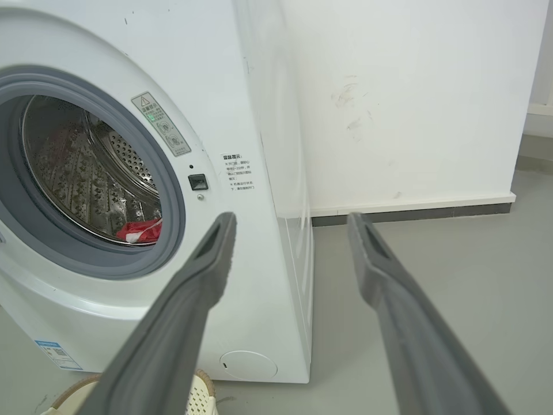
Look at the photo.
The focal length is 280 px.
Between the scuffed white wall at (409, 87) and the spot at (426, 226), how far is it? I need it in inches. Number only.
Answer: 18.1
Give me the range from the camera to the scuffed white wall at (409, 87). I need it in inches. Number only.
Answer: 31.1
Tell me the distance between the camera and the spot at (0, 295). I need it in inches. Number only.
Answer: 21.4
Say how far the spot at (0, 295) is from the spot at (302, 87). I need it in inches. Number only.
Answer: 33.6
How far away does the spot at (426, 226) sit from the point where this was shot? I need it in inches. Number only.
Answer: 37.5
